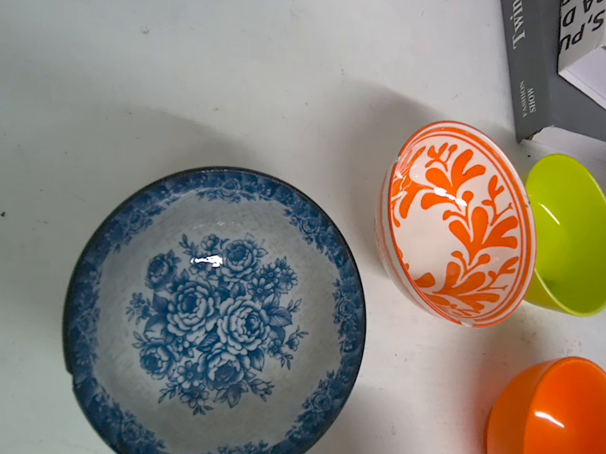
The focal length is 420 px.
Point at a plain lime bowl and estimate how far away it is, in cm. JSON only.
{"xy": [577, 268], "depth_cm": 34.2}
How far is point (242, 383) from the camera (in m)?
0.208
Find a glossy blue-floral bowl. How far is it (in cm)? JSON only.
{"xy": [215, 310], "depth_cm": 21.2}
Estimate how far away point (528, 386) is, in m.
0.258
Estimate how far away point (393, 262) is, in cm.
22.4
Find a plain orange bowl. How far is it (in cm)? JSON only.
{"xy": [560, 419], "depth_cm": 30.6}
